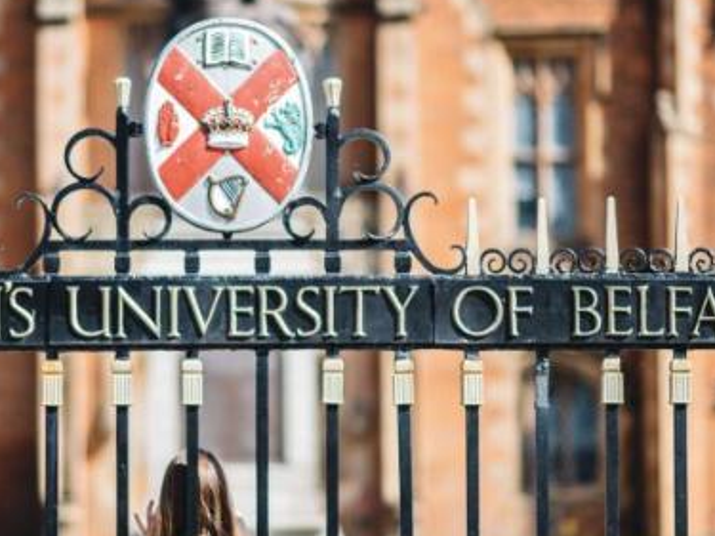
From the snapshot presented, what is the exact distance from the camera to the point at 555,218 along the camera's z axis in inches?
1113

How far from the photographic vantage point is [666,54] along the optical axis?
27.9 meters

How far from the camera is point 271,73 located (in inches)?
271

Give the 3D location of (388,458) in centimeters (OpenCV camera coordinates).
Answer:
(35, 216, 2599)

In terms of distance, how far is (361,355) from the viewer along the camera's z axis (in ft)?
84.0

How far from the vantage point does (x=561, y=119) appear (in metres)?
28.3

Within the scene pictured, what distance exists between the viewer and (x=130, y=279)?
679 centimetres

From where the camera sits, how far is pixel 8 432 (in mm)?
27333

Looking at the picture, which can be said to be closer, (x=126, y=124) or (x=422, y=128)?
(x=126, y=124)

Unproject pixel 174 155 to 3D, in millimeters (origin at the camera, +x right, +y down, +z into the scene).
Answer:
(-554, -341, 6910)

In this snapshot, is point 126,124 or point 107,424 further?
point 107,424

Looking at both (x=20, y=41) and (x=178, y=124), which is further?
(x=20, y=41)

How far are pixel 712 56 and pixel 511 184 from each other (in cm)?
285

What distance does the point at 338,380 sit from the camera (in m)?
6.78

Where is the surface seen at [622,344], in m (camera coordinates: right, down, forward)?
(0.79, 0.23, 6.89)

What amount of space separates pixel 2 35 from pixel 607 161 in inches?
293

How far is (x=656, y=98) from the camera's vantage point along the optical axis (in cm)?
2772

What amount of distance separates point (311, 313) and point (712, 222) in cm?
2140

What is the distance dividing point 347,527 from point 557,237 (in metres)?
4.54

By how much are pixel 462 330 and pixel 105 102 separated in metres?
20.0

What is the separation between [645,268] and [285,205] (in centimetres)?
113
